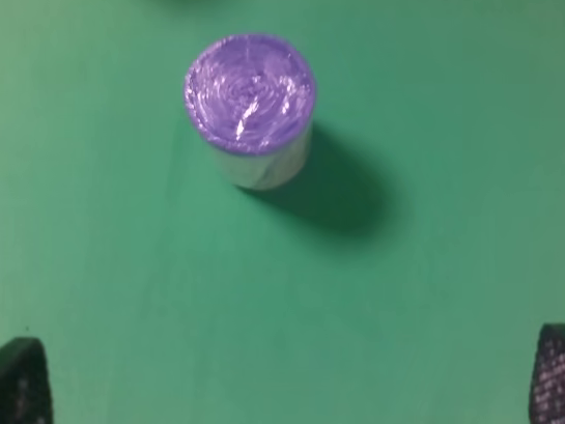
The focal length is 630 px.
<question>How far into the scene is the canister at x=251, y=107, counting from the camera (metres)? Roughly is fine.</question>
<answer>0.31m</answer>
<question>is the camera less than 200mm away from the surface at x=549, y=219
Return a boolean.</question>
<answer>false</answer>
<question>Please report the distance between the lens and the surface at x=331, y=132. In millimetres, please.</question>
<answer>427mm</answer>
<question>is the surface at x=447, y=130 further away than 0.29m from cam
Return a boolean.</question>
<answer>true</answer>
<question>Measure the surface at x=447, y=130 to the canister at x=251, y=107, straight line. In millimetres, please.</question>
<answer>175mm</answer>
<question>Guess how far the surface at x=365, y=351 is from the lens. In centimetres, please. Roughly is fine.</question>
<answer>40cm</answer>
